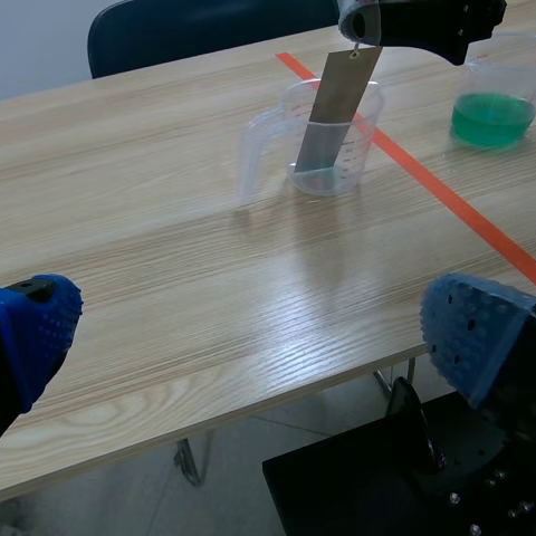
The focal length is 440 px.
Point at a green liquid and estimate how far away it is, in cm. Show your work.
Location: (487, 120)
Edge pixels: (493, 94), (493, 146)
Apparent size = 146 − 94 = 52 px
True size ≈ 5.5 cm
Depth = focal length × true size ÷ apparent size = 440 × 5.5 ÷ 52 = 46.5 cm
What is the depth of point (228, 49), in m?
0.709
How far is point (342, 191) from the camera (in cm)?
42.9
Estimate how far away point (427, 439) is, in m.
0.458
